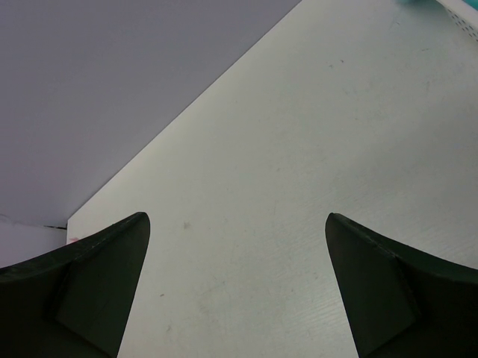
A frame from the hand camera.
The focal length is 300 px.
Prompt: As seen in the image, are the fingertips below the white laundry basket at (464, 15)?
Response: Yes.

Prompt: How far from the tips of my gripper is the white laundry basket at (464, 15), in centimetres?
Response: Distance is 27.1 cm.

